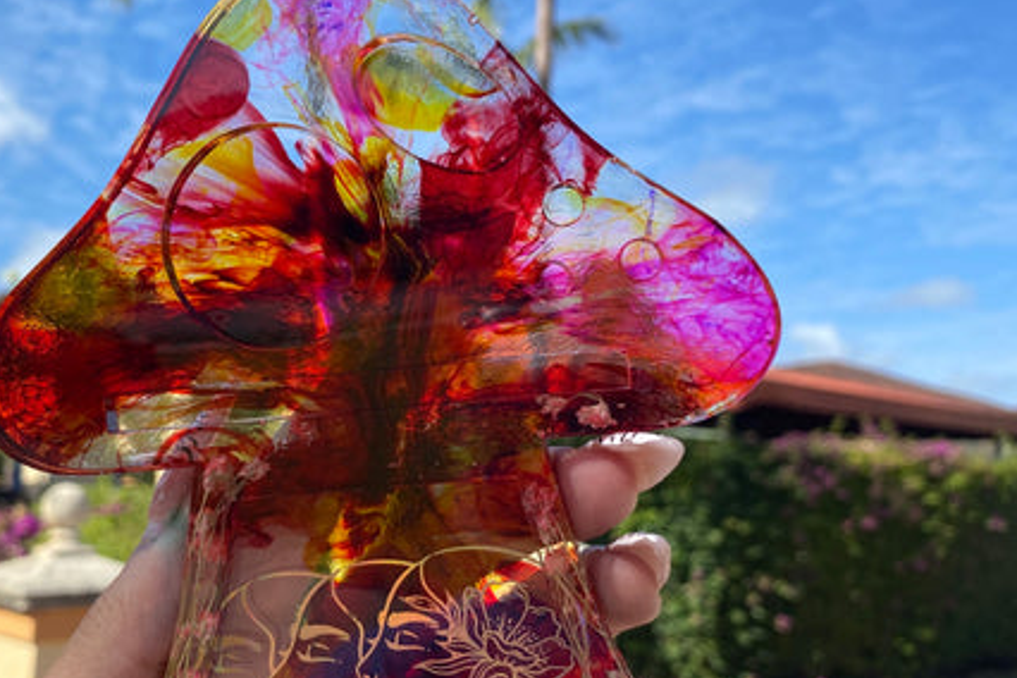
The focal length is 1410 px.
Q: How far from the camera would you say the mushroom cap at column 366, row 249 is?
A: 24.2 cm
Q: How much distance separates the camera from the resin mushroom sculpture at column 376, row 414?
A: 25.1 cm
